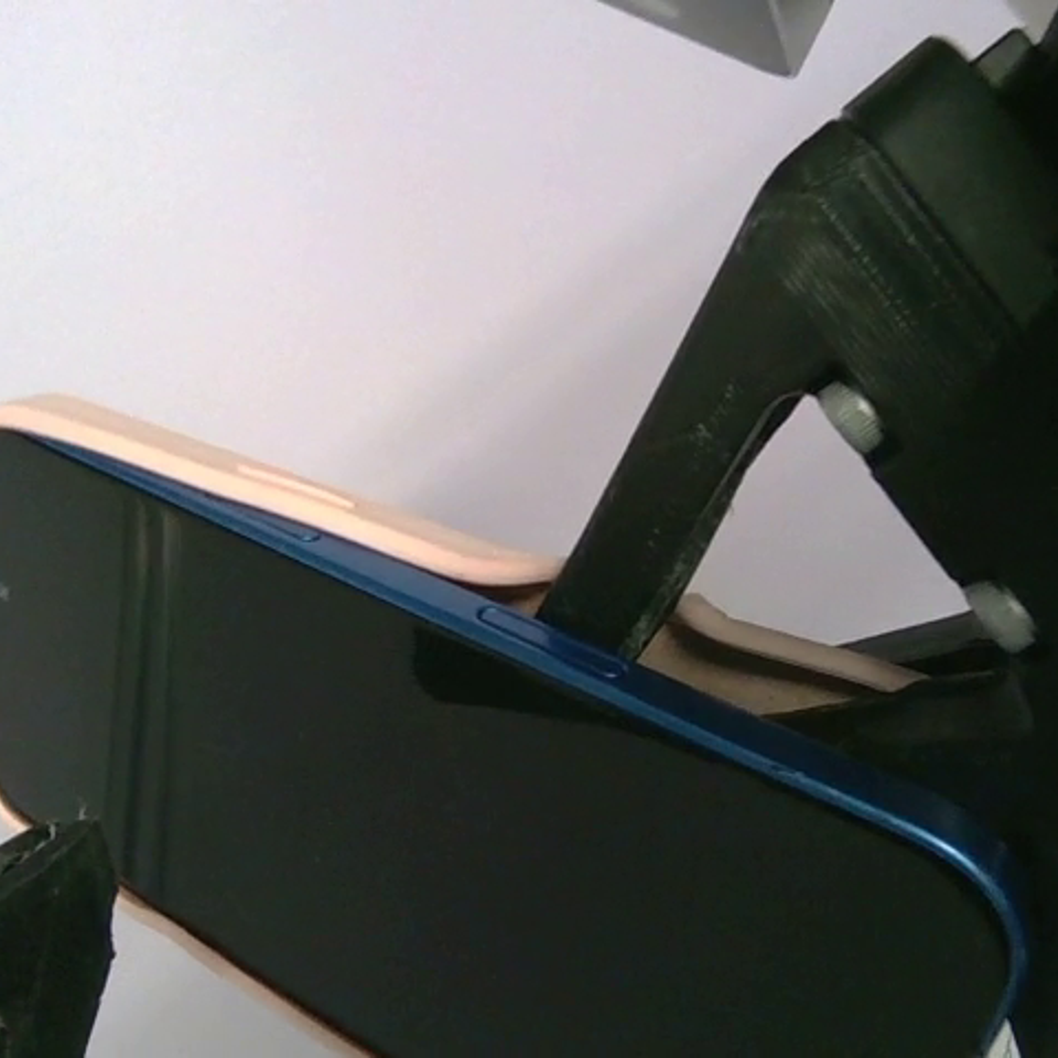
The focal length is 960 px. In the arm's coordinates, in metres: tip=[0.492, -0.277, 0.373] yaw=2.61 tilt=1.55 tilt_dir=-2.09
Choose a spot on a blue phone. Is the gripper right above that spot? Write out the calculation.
Blue phone: pixel (519, 858)
Going straight down, the gripper lands at: (639, 990)
Error right in the image ≈ -0.008 m
Error up in the image ≈ 0.012 m
Image right, in the arm's axes = (cos(yaw), sin(yaw)) = (cos(2.61), sin(2.61)) = (-0.862, 0.507)
Image up, in the arm's axes = (-sin(yaw), cos(yaw)) = (-0.507, -0.862)
Move = error right × image right + error up × image up = -0.008 × (-0.862, 0.507) + 0.012 × (-0.507, -0.862) = (0.001, -0.014) m
Goal = tip + move = (0.492, -0.277) + (0.001, -0.014) = (0.493, -0.291) m
Length of the move = √(0.001² + (-0.014)²) = 0.014 m
Lined up (within 0.02 m)? 0.014 < 0.02, so yes
